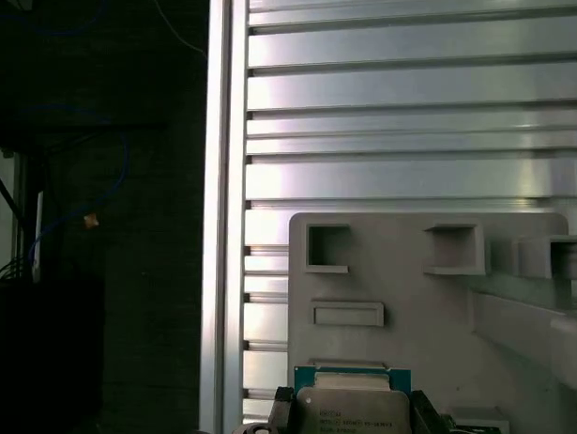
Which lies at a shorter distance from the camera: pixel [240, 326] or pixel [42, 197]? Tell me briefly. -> Looking at pixel [240, 326] and pixel [42, 197], what sits nearer the lens is pixel [240, 326].
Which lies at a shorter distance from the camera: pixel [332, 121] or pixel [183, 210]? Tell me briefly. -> Looking at pixel [332, 121] and pixel [183, 210], what sits nearer the lens is pixel [332, 121].
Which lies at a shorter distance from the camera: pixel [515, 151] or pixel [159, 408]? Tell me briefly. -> Looking at pixel [515, 151] and pixel [159, 408], what sits nearer the lens is pixel [515, 151].
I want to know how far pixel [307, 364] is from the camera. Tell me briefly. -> In camera coordinates, pixel [307, 364] has a depth of 29.3 centimeters.
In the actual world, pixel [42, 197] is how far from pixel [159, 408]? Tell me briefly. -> Measured in 3D, the distance from pixel [42, 197] to pixel [159, 408] is 82.3 centimeters.
